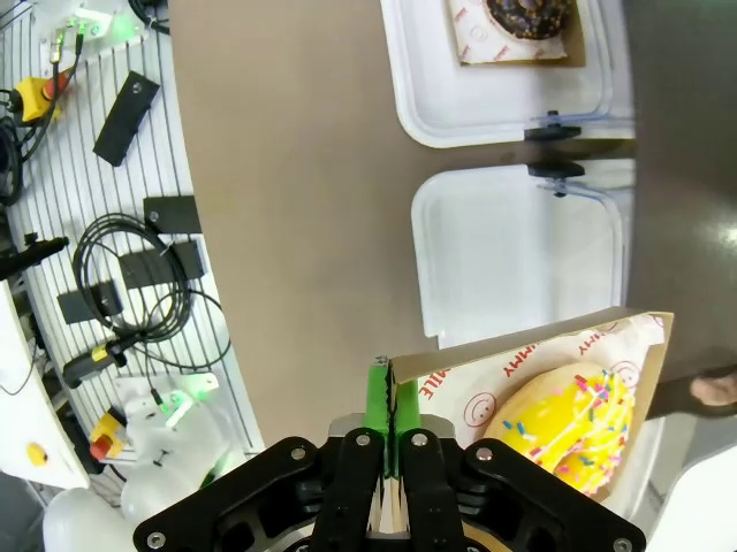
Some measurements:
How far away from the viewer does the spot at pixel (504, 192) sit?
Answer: Approx. 16.9 inches.
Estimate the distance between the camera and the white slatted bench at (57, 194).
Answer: Approx. 22.9 inches.
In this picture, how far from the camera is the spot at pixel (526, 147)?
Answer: Approx. 16.6 inches.
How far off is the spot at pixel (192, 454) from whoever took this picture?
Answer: Approx. 23.8 inches.
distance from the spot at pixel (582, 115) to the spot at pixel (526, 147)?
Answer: Approx. 3.0 inches.
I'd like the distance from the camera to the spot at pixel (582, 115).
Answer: Approx. 15.7 inches.
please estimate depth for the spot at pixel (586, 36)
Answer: Approx. 14.4 inches.
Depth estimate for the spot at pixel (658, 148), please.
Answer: Approx. 15.7 inches.
